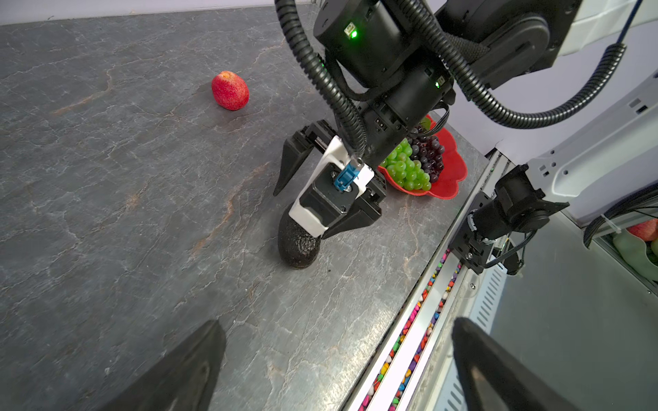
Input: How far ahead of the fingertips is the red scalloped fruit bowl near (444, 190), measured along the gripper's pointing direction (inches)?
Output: Still 13.5 inches.
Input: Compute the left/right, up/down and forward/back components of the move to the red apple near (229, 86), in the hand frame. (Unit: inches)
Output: 6.3 inches left, 3.1 inches up and 14.0 inches forward to get there.
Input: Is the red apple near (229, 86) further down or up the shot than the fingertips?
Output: In the shot, the red apple near (229, 86) appears further up.
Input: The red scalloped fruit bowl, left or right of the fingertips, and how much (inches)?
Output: 8.7 inches right, more or less.
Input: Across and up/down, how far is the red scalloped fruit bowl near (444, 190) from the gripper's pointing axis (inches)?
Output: To center the red scalloped fruit bowl near (444, 190) on the tool axis, the gripper moves 8.7 inches right and 3.6 inches down.
